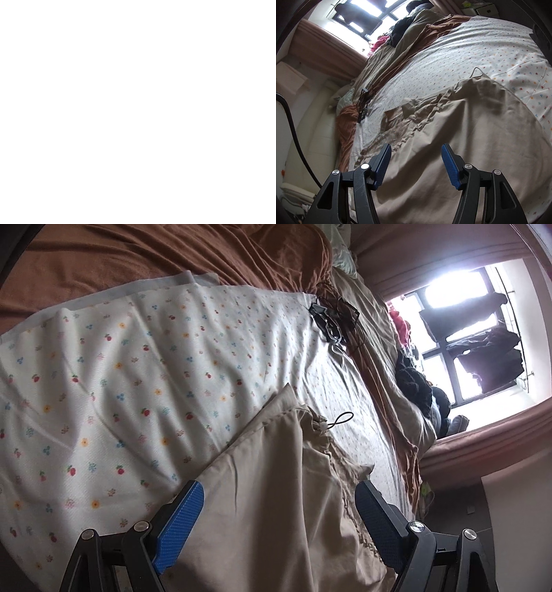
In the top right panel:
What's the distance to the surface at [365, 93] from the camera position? 874 millimetres.
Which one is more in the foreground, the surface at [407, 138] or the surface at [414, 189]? The surface at [414, 189].
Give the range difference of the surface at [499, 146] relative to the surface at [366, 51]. -1147 millimetres.
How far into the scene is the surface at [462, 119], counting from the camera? 212 millimetres.
